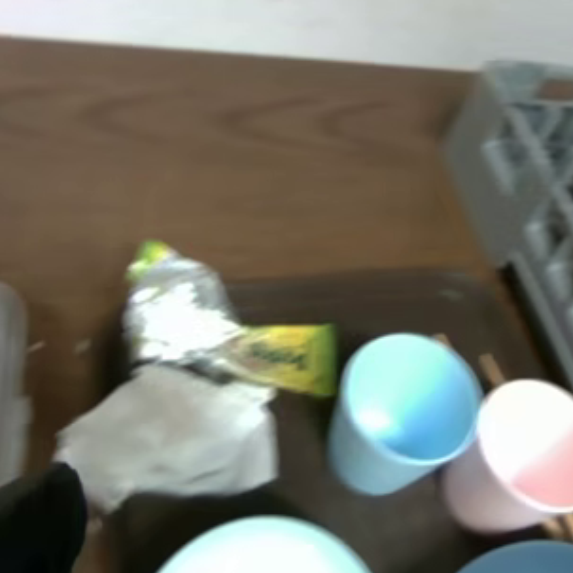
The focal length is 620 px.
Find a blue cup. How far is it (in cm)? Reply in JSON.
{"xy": [401, 430], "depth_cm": 39.5}
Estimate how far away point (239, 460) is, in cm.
35.7
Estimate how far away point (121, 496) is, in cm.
31.2
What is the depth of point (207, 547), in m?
0.29
